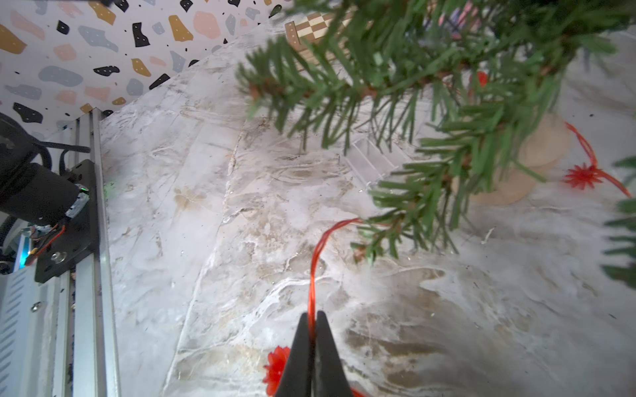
Prompt: which one closer to camera, the spot at pixel 143,313 or the spot at pixel 442,295? Return JSON.
Response: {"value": "spot at pixel 442,295"}

Prompt: Is the spot at pixel 134,116 nearer the camera than the spot at pixel 137,181, or is it the reverse? Return JSON.
Response: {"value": "spot at pixel 137,181"}

Prompt: The spot at pixel 316,182 further away than the spot at pixel 525,303? Return JSON.
Response: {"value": true}

